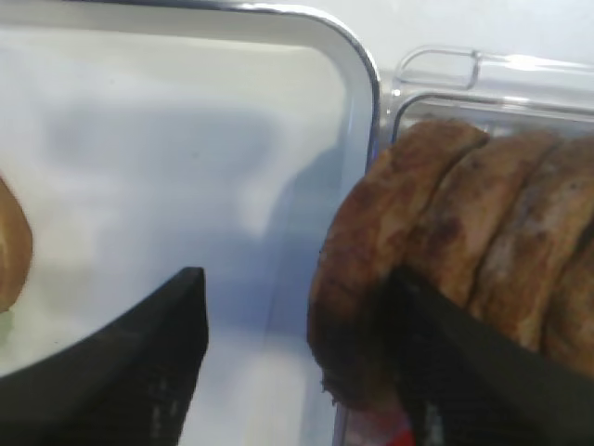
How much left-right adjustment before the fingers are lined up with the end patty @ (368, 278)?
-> right 1.7 cm
